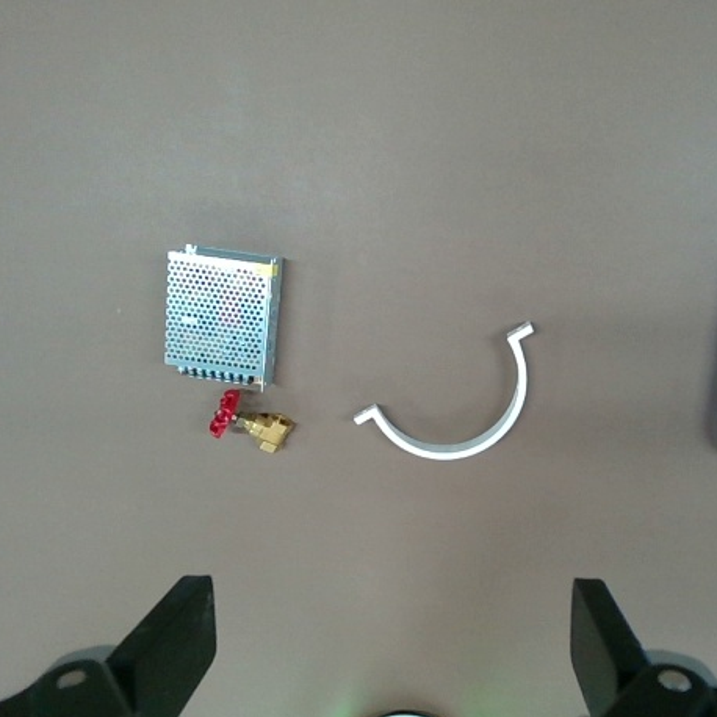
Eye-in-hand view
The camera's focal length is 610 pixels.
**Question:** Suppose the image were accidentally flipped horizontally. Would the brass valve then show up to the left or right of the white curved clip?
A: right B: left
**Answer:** A

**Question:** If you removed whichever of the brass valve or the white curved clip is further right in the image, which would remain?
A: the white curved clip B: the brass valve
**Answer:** B

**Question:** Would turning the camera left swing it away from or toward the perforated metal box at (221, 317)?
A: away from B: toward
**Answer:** B

